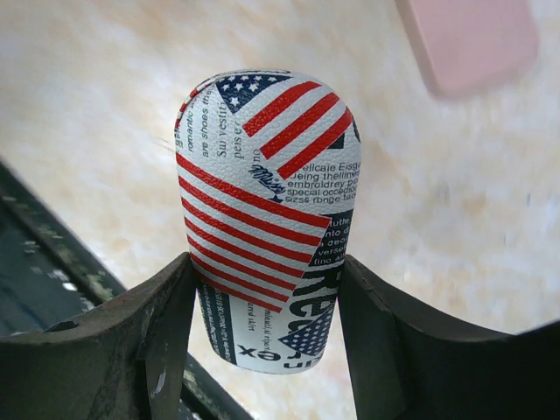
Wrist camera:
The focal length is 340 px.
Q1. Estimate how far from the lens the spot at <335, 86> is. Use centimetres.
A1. 28.1

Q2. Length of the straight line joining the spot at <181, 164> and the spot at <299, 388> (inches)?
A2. 10.7

